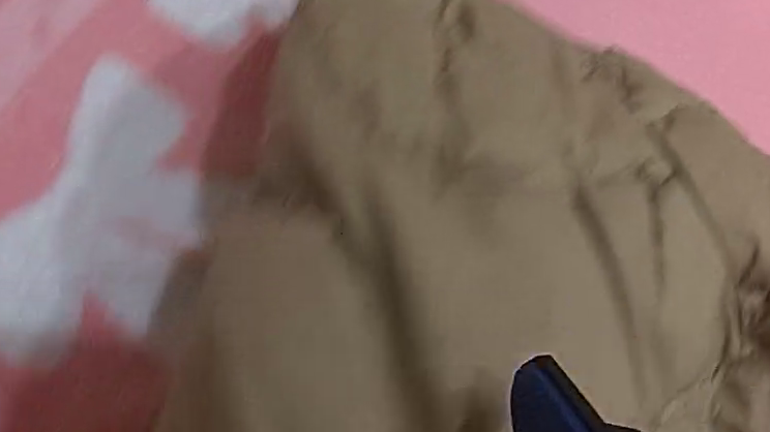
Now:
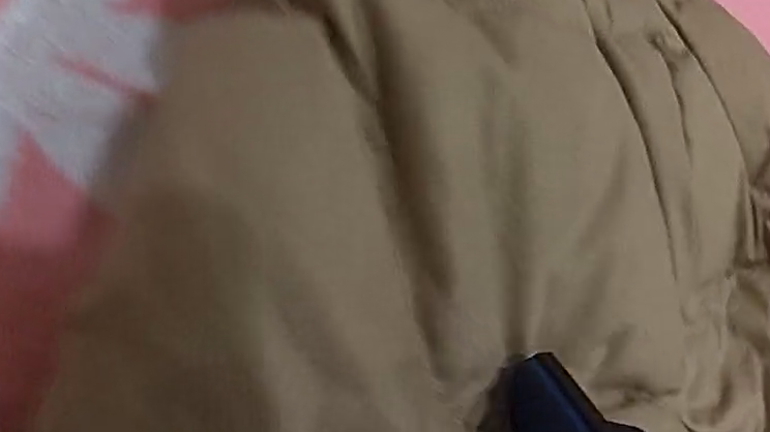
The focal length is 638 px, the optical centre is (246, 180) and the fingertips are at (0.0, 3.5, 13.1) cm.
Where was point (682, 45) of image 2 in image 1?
[667, 169]
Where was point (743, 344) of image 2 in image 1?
out of view
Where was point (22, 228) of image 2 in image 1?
[89, 371]
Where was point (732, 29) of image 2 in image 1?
[722, 133]
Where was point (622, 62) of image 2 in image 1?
[599, 212]
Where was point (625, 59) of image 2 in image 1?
[603, 207]
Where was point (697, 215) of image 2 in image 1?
[669, 339]
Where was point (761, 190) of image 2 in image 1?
[746, 290]
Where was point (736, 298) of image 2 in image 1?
[720, 394]
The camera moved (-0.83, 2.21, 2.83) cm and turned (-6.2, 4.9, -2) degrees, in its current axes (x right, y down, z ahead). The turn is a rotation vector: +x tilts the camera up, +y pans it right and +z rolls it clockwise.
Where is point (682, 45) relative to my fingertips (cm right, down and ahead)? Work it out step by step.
Same point in image 1: (667, 169)
Lens distortion: too large to triangulate
Depth ~ 15.5 cm
Right of the camera ~ 13.0 cm
Down from the camera ~ -4.0 cm
From the fingertips = (right, down, depth) - fingertips = (13.0, -4.0, 15.5) - (0.0, 3.5, 13.1) = (13.0, -7.5, 2.4) cm
Would the fingertips close on that exact spot? no
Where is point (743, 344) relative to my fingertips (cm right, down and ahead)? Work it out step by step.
Same point in image 1: out of view, so can't triangulate
Depth ~ 13.9 cm
Right of the camera ~ 14.4 cm
Down from the camera ~ 4.8 cm
From the fingertips = (right, down, depth) - fingertips = (14.4, 4.8, 13.9) - (0.0, 3.5, 13.1) = (14.4, 1.3, 0.8) cm
Would the fingertips close on that exact spot? no
